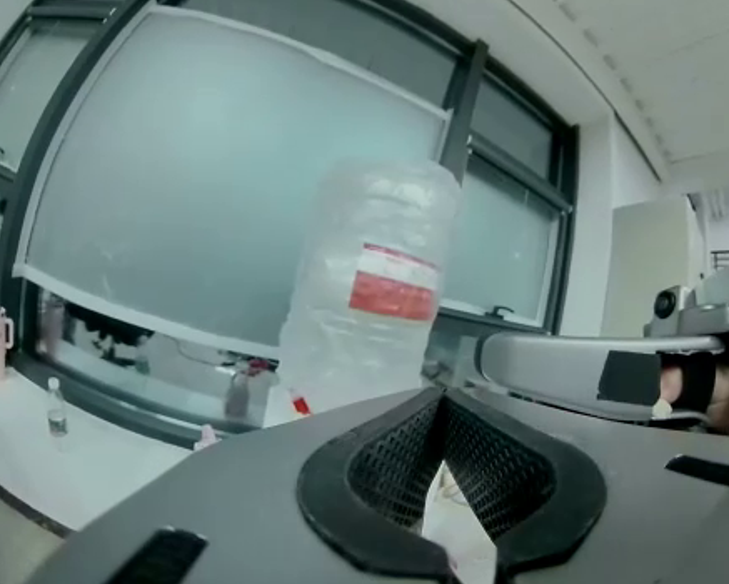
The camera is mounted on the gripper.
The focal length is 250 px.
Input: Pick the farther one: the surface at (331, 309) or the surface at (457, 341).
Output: the surface at (457, 341)
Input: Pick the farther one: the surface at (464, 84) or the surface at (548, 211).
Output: the surface at (548, 211)
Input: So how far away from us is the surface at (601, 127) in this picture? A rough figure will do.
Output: 90 cm
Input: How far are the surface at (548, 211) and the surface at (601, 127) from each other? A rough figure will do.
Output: 71 cm
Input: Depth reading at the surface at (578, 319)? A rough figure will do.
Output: 100 cm
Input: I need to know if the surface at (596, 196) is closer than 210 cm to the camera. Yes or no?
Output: yes
